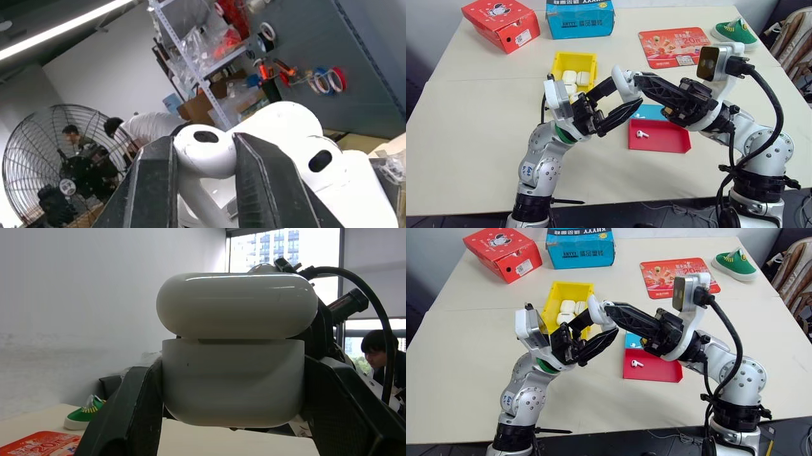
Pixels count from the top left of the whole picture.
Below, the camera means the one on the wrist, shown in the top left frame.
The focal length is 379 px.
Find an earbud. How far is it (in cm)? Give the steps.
Location: (204, 151)
Edges: (204, 125), (204, 177)
Size in the image = 177 - 125 = 52 px
Actual size ≈ 1.4 cm
Distance = focal length × actual size / size in the image = 379 × 1.4 / 52 = 10.2 cm
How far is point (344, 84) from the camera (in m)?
1.171
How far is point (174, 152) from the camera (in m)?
0.091
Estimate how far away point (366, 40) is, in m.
0.998
